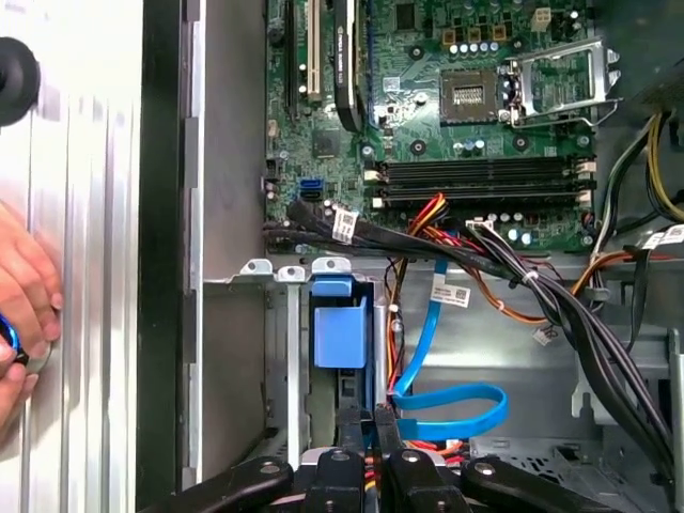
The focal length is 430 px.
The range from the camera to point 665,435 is 0.19 meters.
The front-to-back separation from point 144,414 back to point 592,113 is 0.12 meters.
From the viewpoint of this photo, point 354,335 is 0.18 meters away.
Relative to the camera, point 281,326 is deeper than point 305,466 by 0.23 meters.
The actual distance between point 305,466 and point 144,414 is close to 0.10 meters.
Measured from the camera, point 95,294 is 0.38 meters away.
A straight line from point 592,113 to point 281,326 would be 0.28 meters long.
